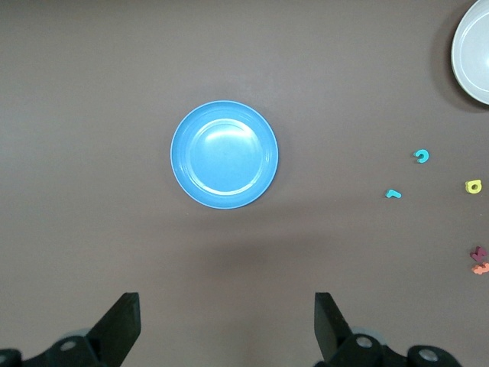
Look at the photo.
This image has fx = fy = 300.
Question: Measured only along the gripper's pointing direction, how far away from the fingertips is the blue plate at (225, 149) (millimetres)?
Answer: 404 millimetres

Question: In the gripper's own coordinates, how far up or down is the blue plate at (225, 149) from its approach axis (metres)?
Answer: 0.098 metres up

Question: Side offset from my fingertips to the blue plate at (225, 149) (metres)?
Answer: 0.032 metres left

